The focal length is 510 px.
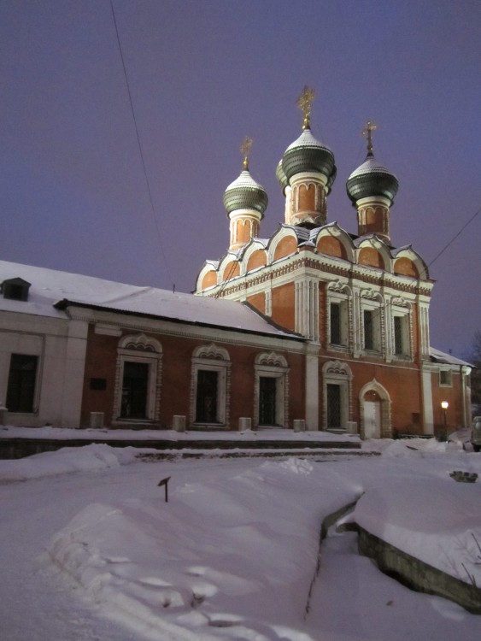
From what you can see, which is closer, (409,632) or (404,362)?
(409,632)

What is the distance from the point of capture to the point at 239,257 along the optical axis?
79.6 feet

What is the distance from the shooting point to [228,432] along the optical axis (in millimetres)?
16156

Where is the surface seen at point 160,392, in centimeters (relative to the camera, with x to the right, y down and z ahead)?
(-240, 216, 1534)

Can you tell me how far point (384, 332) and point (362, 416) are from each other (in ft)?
13.0

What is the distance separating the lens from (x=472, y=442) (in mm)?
18219

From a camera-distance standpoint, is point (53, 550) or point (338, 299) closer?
point (53, 550)

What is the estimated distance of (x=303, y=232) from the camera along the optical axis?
21500 mm

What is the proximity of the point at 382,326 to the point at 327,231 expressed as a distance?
15.8 ft

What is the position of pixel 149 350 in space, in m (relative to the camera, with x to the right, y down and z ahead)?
(-2.72, 0.90, 15.28)

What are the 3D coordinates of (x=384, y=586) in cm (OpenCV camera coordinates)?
(145, 267, 515)

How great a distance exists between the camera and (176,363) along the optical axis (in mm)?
15805

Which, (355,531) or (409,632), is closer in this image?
(409,632)

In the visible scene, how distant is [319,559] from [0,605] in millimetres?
3342

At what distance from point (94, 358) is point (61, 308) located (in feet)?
5.40

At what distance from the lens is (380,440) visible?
2022 cm

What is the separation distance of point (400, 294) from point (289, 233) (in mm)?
6066

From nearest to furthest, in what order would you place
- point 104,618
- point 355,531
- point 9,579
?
point 104,618 < point 9,579 < point 355,531

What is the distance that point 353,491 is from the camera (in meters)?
9.26

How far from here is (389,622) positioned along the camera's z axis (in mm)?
4281

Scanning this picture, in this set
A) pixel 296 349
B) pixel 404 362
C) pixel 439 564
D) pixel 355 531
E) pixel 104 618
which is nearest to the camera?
pixel 104 618

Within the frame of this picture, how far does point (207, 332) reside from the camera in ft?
54.0

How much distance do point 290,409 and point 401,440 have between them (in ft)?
16.7
